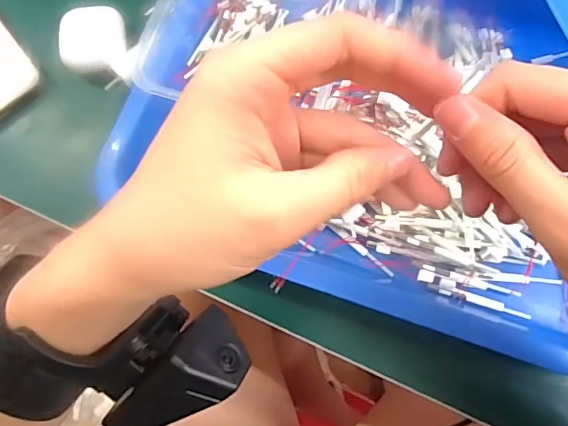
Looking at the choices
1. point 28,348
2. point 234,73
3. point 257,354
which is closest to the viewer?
point 234,73

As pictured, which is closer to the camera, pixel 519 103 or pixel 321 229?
pixel 519 103

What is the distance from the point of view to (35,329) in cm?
16.9

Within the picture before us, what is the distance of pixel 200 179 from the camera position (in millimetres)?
146

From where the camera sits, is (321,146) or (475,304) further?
(475,304)

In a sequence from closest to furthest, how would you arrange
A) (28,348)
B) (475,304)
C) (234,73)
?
(234,73), (28,348), (475,304)

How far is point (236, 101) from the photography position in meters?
0.145

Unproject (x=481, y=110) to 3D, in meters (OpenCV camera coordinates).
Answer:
(0.066, -0.035, 0.157)

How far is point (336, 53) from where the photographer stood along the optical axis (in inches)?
5.92

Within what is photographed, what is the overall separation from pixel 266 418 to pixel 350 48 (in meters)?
0.427

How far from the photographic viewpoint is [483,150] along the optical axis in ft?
0.514

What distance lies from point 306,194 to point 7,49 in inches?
13.40

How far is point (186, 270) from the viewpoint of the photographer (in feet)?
0.492

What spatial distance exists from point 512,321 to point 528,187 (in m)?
0.168

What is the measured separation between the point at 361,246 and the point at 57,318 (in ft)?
0.603

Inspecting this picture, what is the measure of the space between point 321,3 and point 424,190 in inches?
8.82

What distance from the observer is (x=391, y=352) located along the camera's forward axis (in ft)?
1.007

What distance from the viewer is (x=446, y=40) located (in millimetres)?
321

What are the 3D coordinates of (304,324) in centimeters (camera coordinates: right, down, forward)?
(1.4, 6.5, 30.5)

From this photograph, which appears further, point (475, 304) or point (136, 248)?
point (475, 304)

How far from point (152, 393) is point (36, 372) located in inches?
1.88

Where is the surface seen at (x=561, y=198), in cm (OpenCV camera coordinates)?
(8.4, -0.5, 14.4)

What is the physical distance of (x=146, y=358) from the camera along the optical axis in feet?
0.654
